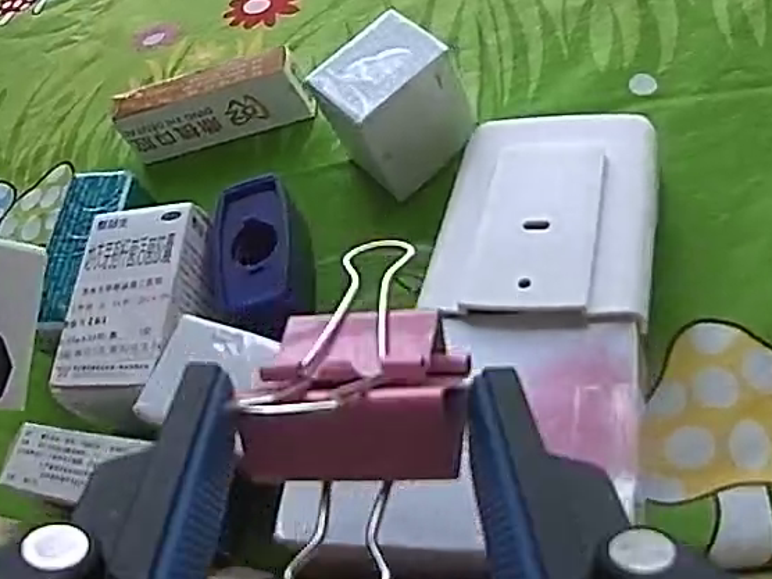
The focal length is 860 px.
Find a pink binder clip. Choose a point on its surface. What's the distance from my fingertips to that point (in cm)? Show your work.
Where the fingertips would meet: at (360, 398), depth ~ 12.9 cm
Pink binder clip: at (358, 393), depth ~ 11.9 cm
Ahead = object depth - fingertip depth = 11.9 - 12.9 = -1.0 cm
Right of the fingertips ~ 0.0 cm
Down from the fingertips ~ -0.4 cm
Straight-line distance = sqrt(ahead**2 + right**2 + down**2) = sqrt((-1.0)**2 + 0.0**2 + (-0.4)**2) = 1.1 cm
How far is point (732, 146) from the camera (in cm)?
26.0
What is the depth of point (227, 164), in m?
0.341
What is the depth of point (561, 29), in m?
0.319
